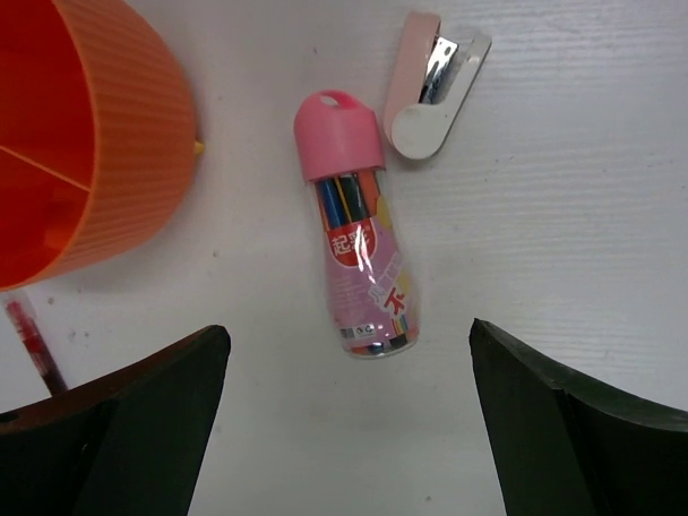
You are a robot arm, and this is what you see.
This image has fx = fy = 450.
- fingertips → the red pen at pixel x=18, y=310: 28.0 cm
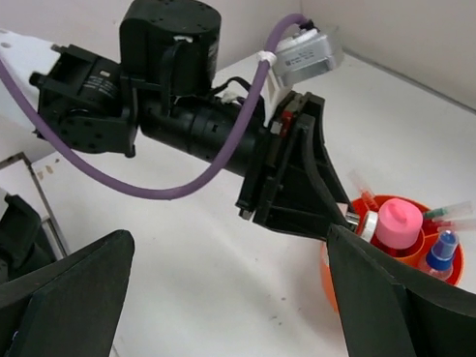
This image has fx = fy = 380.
- fingertips → the round orange organiser at pixel x=411, y=253: 29.6 cm
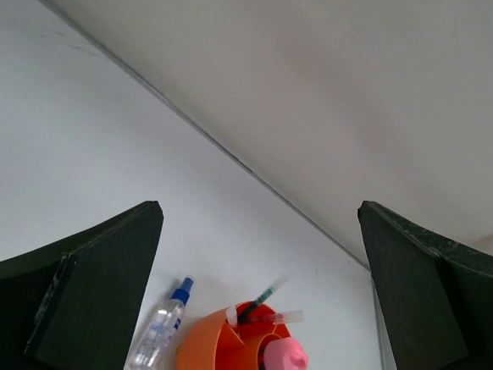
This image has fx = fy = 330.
- fingertips → the orange organiser at pixel x=212, y=346: 29.4 cm
